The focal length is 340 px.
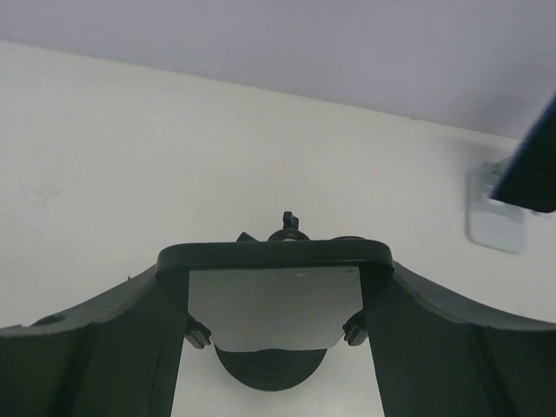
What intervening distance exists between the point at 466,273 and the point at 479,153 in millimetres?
178

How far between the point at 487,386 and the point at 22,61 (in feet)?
2.073

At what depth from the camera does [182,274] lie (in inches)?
4.20

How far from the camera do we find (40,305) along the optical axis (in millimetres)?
332

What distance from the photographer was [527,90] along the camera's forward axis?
1.324ft

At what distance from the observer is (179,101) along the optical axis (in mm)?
462

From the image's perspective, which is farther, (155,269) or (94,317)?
(155,269)

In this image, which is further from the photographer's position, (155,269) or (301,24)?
(301,24)

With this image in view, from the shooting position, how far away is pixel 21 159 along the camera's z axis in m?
0.406

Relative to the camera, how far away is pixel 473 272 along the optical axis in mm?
375

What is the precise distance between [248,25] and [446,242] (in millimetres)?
349

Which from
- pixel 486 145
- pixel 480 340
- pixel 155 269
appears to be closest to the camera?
pixel 480 340

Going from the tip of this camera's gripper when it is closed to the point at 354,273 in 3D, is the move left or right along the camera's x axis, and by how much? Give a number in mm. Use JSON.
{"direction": "right", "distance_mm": 26}

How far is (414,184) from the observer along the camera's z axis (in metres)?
0.424

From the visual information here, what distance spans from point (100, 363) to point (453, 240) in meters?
0.401

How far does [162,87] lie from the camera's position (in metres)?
0.471

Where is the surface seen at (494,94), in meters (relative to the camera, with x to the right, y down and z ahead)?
(0.267, -0.147, 0.416)

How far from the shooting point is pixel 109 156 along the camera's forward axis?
41.5 centimetres

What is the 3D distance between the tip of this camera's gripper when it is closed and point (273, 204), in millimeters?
251

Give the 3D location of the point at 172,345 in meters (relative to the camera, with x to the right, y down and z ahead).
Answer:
(-0.037, 0.046, 0.116)

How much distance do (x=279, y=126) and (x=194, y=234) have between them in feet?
0.609

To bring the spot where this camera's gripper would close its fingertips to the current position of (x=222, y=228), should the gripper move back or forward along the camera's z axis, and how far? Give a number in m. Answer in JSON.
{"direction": "forward", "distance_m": 0.232}

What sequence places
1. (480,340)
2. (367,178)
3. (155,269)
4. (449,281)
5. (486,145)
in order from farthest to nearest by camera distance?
1. (486,145)
2. (367,178)
3. (449,281)
4. (155,269)
5. (480,340)

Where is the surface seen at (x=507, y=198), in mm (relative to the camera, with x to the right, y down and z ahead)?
(248, -16, 363)

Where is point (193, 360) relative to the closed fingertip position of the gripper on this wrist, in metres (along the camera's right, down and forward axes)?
(-0.080, 0.121, 0.169)

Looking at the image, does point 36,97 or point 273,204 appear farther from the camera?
point 36,97

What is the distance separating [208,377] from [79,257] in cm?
18.5
